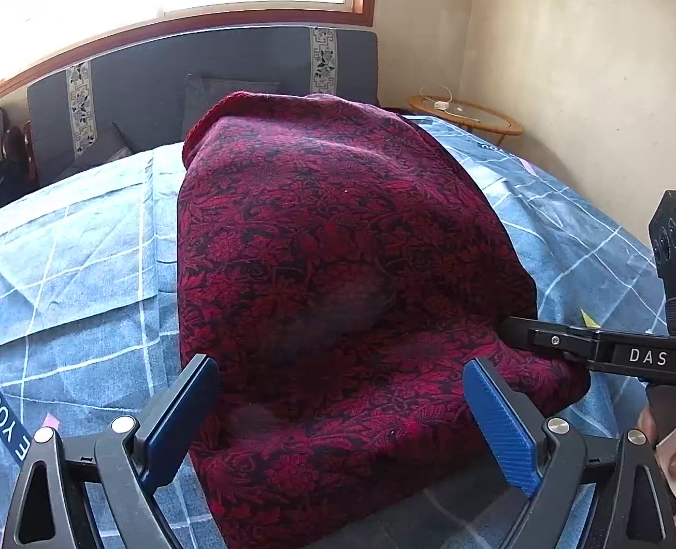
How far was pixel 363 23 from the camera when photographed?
120.8cm

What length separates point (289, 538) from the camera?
0.317ft

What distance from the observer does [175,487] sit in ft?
0.426

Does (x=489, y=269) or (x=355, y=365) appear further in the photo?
(x=489, y=269)

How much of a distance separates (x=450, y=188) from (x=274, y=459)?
0.602 ft

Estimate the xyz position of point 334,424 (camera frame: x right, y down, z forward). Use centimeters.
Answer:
(-0.1, 6.3, 12.4)

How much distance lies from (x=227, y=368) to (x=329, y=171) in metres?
0.119

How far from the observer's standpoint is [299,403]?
132 millimetres

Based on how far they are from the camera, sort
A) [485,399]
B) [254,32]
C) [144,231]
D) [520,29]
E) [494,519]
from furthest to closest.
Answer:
[520,29], [254,32], [144,231], [494,519], [485,399]

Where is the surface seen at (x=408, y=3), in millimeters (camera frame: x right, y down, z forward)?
(369, -1427, 1196)

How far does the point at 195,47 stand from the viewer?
2.923 ft

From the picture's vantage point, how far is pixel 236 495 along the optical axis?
9.8cm

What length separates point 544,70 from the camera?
1.093m

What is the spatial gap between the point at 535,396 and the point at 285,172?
18.2 cm

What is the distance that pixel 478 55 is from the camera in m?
1.420

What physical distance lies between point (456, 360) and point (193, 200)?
17.3cm

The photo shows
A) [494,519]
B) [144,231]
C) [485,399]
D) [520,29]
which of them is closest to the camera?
[485,399]

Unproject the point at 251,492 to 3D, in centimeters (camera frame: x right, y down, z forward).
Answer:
(-3.3, 8.4, 9.9)

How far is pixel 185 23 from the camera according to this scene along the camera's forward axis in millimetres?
911

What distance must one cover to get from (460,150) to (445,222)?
419 mm

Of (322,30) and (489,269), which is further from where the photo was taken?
(322,30)

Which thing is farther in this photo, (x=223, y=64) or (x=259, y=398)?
(x=223, y=64)

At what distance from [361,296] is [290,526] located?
0.112 meters
